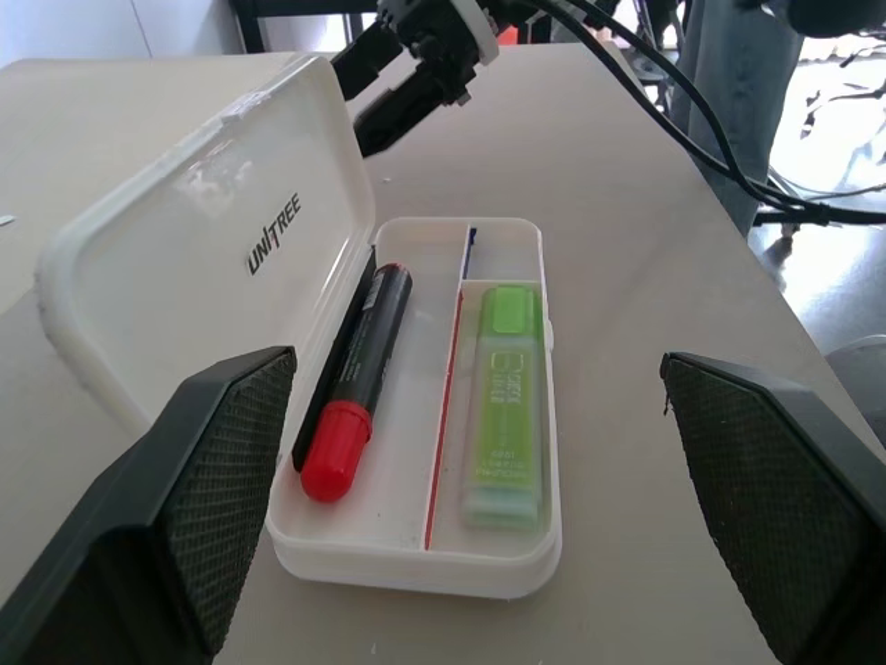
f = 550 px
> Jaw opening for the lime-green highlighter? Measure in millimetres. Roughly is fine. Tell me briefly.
About 24 mm, judging by the image.
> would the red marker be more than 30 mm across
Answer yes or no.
No
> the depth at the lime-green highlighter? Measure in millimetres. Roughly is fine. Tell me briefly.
I'd say 171 mm.
